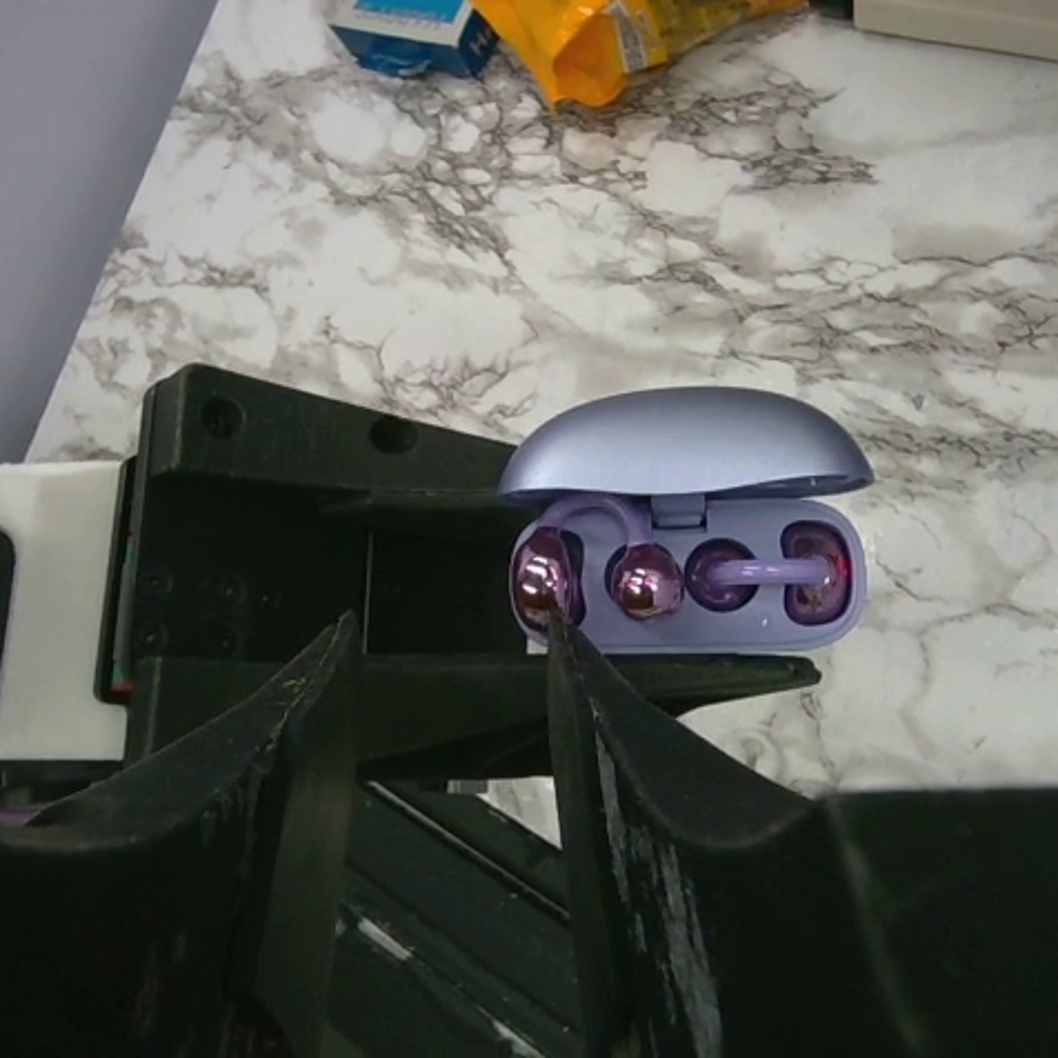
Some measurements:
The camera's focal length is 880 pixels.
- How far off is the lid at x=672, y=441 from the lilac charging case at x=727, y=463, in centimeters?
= 0.9
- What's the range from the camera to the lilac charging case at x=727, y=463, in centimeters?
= 13.5
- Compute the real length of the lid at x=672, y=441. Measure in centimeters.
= 5.3
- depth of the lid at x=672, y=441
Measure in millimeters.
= 137
